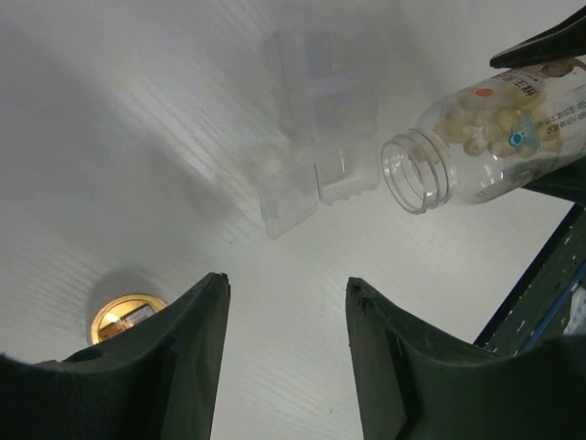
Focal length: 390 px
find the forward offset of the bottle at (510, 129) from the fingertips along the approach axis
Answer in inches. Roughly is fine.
2 in
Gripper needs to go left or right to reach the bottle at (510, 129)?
right
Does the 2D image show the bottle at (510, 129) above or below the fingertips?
above
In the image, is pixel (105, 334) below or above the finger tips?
below
